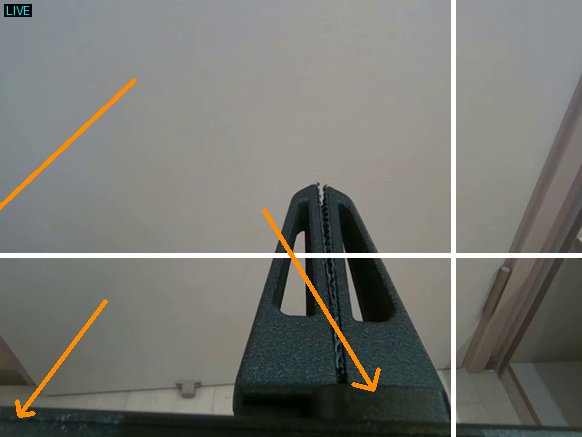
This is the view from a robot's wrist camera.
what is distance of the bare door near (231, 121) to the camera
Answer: ~48.5 cm
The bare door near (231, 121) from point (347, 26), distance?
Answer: ~17.3 cm
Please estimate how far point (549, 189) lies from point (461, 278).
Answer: ~20.5 cm
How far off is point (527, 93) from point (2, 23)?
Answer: ~61.2 cm
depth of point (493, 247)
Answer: ~64.6 cm
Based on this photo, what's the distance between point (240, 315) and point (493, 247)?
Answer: ~44.8 cm
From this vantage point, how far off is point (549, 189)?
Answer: ~56.8 cm
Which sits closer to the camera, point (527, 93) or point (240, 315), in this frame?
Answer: Point (527, 93)
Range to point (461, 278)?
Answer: ~68.7 cm
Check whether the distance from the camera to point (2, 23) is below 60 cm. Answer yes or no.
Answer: Yes
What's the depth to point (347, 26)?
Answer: ~43.1 cm
